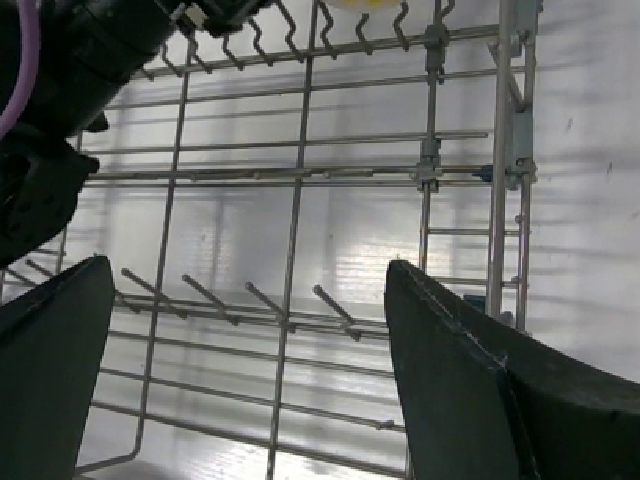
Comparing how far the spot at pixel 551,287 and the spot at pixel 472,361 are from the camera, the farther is the spot at pixel 551,287.
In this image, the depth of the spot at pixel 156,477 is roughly 462mm.
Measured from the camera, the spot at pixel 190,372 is 463mm away.
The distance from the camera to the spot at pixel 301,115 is 450mm.
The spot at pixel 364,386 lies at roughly 410mm from the camera.
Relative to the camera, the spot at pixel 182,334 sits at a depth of 468mm.
